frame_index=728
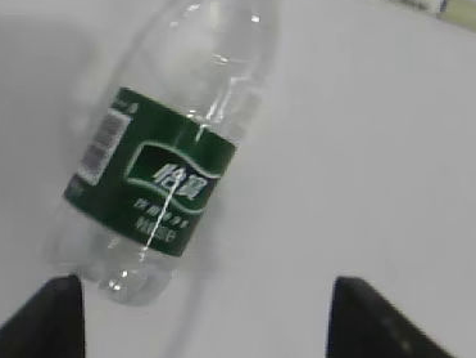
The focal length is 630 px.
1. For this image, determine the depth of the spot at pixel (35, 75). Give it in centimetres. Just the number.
31.5
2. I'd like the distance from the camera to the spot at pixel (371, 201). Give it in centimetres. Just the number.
30.2
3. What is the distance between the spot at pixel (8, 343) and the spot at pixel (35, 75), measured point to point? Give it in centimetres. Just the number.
24.8
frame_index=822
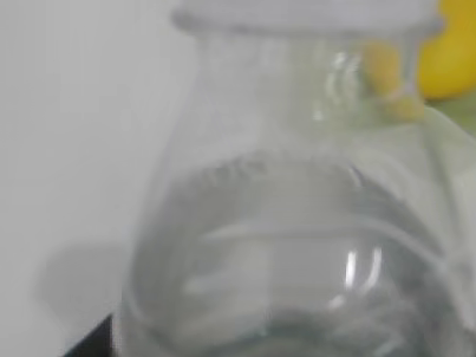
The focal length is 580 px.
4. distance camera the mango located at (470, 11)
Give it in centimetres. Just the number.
27.5
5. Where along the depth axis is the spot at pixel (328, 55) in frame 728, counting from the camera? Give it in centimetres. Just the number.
30.8
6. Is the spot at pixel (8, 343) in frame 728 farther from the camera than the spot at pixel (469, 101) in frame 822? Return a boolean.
False
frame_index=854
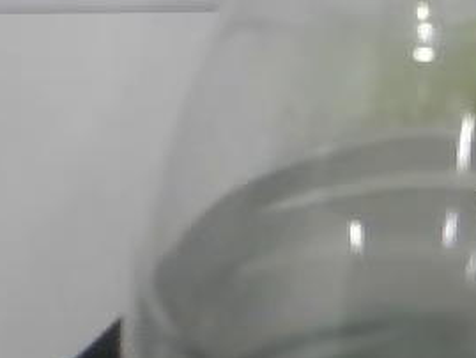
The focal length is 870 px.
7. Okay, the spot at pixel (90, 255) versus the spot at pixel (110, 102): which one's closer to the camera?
spot at pixel (90, 255)
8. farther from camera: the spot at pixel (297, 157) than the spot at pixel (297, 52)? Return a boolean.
False
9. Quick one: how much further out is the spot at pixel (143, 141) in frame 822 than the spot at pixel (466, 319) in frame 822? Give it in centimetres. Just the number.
7.1
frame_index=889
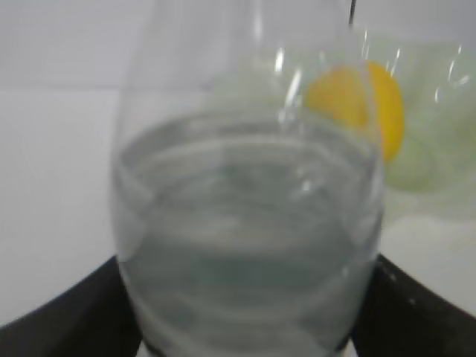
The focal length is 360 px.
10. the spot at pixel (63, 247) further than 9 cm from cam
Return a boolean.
True
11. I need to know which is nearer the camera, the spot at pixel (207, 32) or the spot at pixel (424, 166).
spot at pixel (424, 166)
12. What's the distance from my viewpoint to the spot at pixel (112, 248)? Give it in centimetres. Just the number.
19.7
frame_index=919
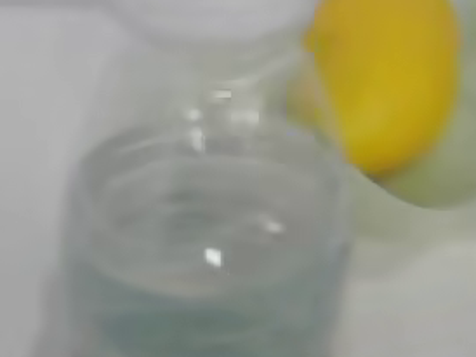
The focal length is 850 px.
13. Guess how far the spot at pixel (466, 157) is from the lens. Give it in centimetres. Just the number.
33.9
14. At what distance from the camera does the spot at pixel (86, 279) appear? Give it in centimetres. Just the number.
16.2
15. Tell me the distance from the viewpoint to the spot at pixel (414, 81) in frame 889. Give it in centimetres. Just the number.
28.3
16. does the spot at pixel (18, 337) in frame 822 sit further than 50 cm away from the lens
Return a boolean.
False
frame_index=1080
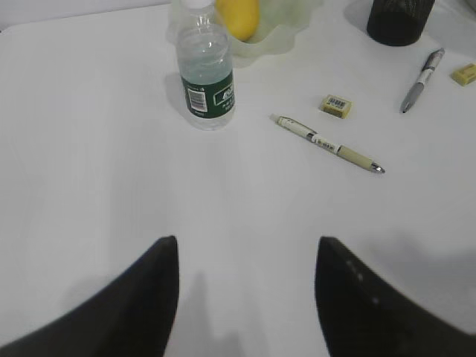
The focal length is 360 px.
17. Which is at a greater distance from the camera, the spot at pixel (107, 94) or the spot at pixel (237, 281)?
spot at pixel (107, 94)
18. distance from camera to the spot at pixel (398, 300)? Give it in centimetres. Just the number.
8.1
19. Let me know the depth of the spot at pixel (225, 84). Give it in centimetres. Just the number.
40.3
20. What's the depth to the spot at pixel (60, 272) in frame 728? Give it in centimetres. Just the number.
30.7
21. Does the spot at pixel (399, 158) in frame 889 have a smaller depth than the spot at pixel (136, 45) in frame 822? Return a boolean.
True
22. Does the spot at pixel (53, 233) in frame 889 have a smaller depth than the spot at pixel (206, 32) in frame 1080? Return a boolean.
True
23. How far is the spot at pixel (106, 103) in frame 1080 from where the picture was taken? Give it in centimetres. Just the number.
49.1
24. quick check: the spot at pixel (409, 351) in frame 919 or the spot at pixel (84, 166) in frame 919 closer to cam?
spot at pixel (84, 166) in frame 919
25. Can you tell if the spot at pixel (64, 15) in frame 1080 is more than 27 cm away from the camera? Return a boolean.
True
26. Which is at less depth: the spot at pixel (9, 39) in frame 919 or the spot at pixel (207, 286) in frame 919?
spot at pixel (207, 286) in frame 919
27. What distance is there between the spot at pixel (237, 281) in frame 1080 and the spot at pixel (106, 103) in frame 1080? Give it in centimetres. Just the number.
30.0
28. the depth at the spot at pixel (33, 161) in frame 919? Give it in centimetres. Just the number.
34.5
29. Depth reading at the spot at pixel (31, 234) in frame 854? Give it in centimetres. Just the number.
28.5
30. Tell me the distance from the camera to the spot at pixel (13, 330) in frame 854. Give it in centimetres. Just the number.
25.7
